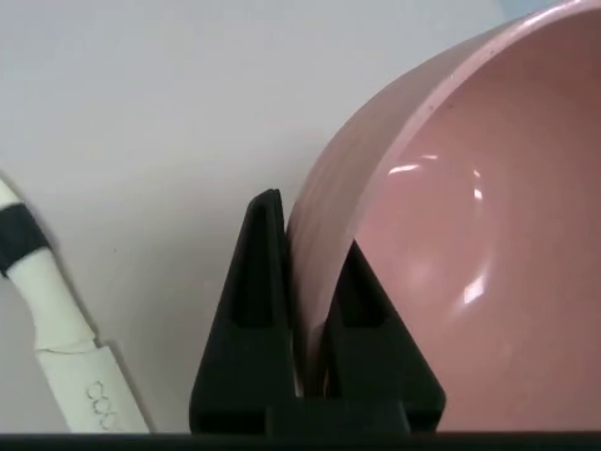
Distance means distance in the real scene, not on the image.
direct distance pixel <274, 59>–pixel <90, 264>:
20 centimeters.
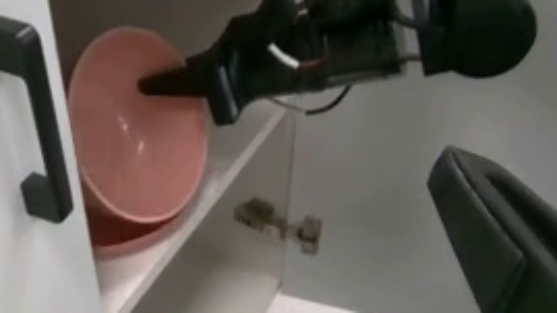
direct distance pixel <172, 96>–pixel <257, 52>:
9 centimeters.
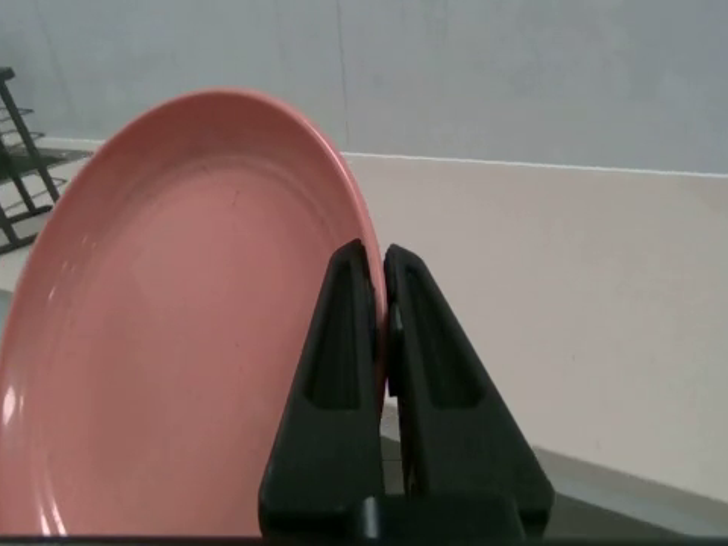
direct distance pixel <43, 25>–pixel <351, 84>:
77 centimeters.
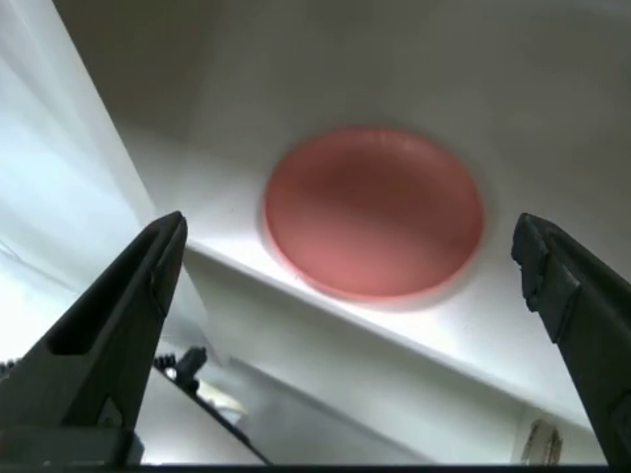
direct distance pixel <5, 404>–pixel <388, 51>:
42 centimeters.
